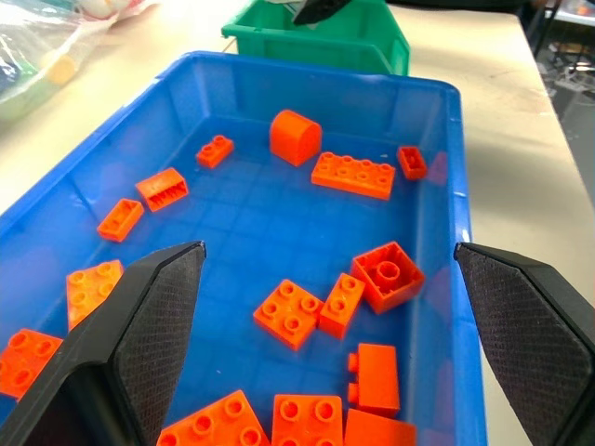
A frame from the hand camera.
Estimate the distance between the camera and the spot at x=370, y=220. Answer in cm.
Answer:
around 26 cm
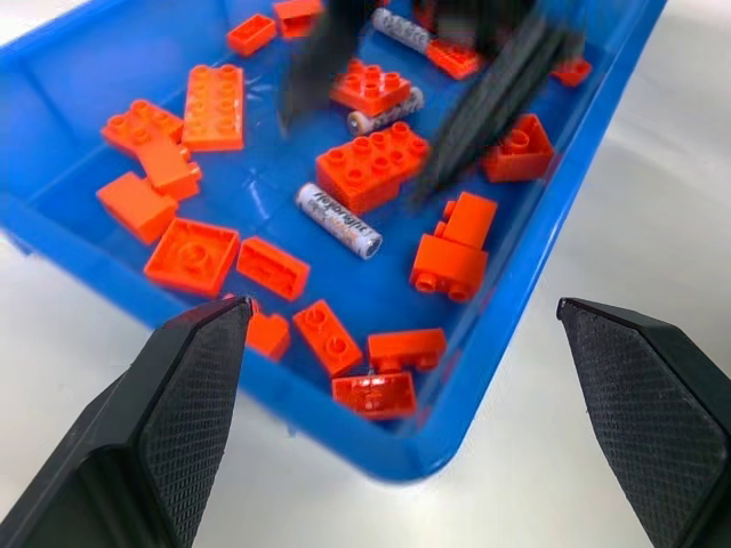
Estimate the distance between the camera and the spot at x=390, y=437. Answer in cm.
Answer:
around 12 cm
